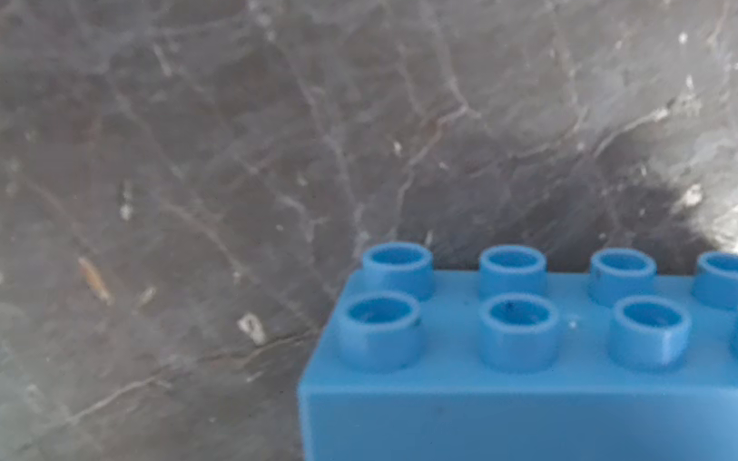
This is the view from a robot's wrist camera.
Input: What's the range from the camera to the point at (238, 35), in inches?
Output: 3.5 inches
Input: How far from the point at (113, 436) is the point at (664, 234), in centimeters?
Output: 9.2 centimeters
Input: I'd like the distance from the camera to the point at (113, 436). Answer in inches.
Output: 4.3 inches
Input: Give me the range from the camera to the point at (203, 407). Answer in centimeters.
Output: 10.6 centimeters
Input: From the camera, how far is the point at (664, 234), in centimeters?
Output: 8.9 centimeters
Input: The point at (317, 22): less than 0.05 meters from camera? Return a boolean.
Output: false
